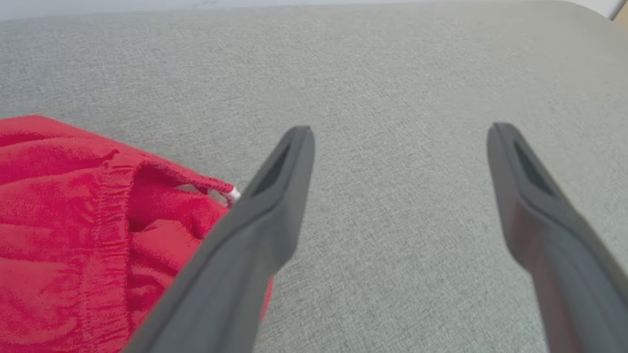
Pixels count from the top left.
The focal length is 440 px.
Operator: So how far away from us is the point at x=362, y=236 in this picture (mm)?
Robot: 303
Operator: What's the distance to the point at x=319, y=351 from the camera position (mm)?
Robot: 251
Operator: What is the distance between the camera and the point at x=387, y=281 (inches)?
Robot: 11.2
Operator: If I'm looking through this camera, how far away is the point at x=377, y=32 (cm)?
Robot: 50.0
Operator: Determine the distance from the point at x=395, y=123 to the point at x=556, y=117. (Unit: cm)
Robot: 19.5
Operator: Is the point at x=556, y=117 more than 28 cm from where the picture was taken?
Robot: yes
